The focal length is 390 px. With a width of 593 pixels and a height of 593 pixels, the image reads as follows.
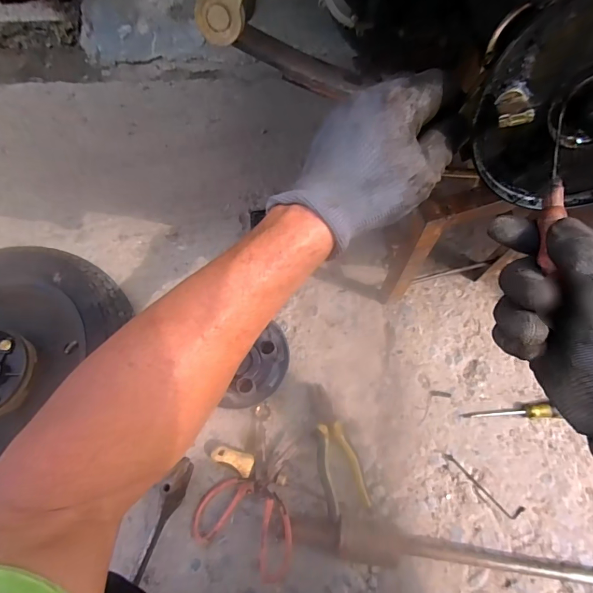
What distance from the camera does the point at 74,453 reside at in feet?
0.677

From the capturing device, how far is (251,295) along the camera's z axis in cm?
24.0

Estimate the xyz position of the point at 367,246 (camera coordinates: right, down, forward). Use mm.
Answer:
(134, -93, 732)

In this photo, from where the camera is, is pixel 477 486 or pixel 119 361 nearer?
pixel 119 361

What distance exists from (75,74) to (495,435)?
1.211 meters

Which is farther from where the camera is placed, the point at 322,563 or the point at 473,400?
the point at 473,400

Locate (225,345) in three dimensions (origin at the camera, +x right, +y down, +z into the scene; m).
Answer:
(-0.044, 0.030, 0.242)

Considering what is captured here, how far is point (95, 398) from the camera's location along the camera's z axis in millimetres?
216

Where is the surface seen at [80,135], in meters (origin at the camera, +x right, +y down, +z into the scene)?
(-0.483, -0.361, 0.872)

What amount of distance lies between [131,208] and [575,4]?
29.96 inches

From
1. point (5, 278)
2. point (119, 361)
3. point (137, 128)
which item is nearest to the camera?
point (119, 361)

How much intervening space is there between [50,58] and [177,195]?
0.619 m

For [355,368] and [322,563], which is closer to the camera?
[322,563]

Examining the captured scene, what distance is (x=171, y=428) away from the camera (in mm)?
231

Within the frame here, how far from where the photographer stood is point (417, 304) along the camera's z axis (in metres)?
0.683

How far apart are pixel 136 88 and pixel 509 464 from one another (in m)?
1.081

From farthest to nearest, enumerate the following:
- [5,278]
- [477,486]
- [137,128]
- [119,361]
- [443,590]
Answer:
1. [137,128]
2. [5,278]
3. [477,486]
4. [443,590]
5. [119,361]

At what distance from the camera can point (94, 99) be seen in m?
0.928

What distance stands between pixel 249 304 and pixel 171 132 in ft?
2.532

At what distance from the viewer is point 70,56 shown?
1.005 metres

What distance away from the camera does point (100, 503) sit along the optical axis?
215 mm

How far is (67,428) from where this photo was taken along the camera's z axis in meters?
0.211

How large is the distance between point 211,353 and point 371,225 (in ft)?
0.428
